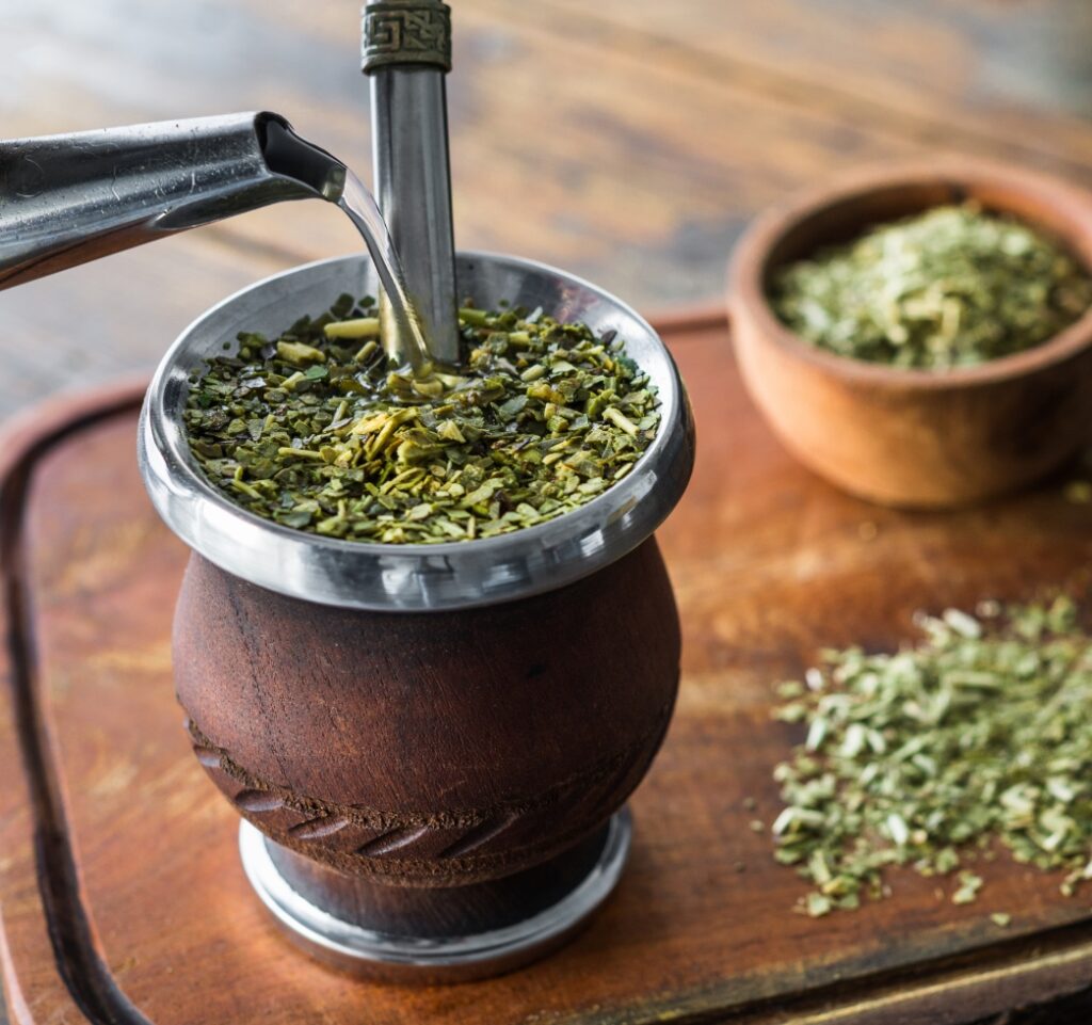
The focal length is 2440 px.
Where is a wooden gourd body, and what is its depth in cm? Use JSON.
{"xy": [431, 718], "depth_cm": 37.3}
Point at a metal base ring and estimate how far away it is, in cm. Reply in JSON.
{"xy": [419, 948], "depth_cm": 41.4}
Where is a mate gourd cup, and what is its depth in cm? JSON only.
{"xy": [422, 674], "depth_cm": 37.1}
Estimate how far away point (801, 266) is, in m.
0.556
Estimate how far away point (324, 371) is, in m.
0.398
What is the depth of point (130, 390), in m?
0.552
